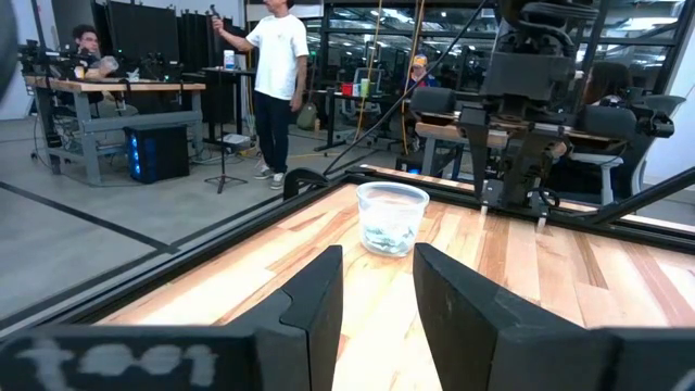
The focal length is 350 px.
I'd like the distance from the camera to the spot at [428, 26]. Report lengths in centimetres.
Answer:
around 425.4 centimetres
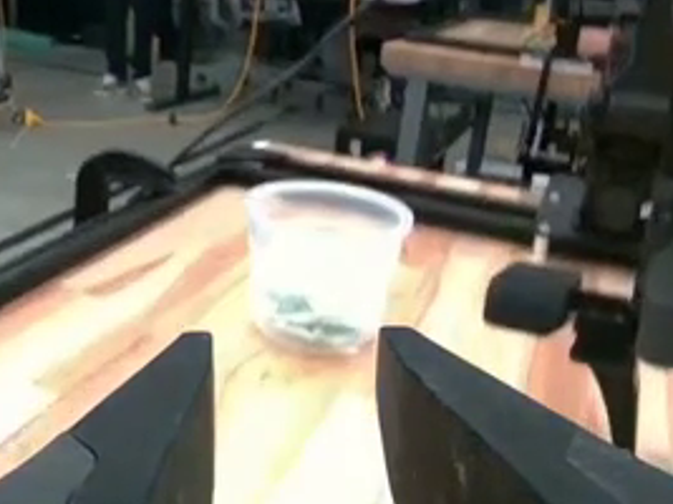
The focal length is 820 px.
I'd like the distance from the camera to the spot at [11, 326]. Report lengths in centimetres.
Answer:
around 49.6 centimetres
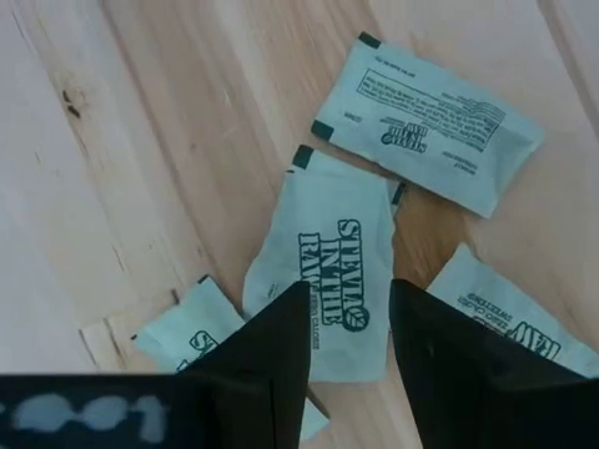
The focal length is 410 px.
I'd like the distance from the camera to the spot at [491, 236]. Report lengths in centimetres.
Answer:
around 11.6 centimetres
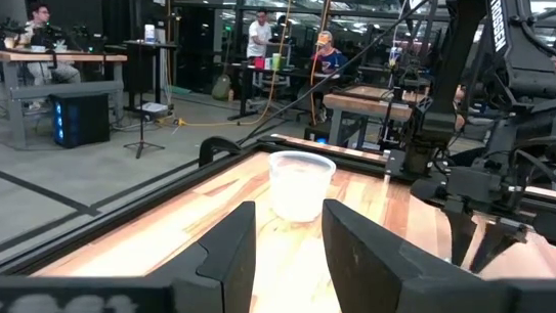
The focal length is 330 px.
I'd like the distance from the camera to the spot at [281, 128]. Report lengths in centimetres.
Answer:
around 364.4 centimetres
